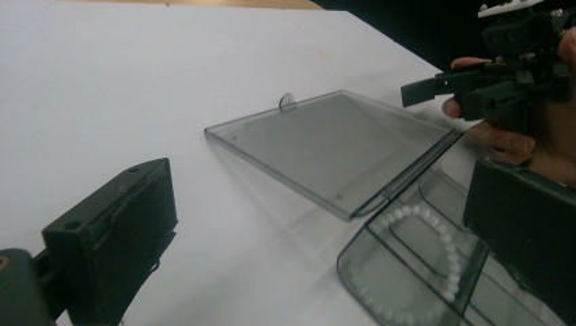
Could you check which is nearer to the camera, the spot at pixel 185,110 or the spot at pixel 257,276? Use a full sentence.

The nearer to the camera, of the spot at pixel 185,110 and the spot at pixel 257,276, is the spot at pixel 257,276.

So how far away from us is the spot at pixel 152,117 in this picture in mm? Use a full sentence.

The spot at pixel 152,117 sits 210 mm from the camera.

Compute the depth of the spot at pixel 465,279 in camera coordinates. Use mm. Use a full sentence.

The camera is separated from the spot at pixel 465,279 by 192 mm.

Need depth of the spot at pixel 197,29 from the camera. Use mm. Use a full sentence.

The spot at pixel 197,29 appears at a camera distance of 333 mm.

